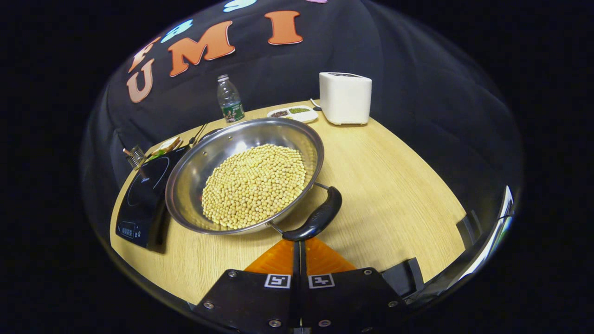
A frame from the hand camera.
- the spot at pixel (269, 121) depth estimate: 279 millimeters.
- the spot at pixel (242, 100) minus the spot at pixel (317, 192) depth: 385 millimeters.
- the spot at pixel (200, 186) distance from viewpoint: 227 millimeters.
